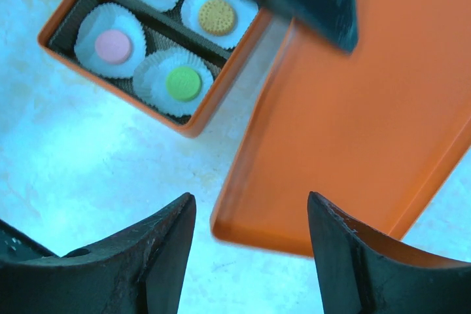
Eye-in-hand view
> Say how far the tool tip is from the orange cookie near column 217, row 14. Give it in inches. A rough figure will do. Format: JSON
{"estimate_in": 12}
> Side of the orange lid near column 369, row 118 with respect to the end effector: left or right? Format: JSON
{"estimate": "right"}
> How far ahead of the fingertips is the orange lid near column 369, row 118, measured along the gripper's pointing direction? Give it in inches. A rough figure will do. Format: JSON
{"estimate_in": 4}
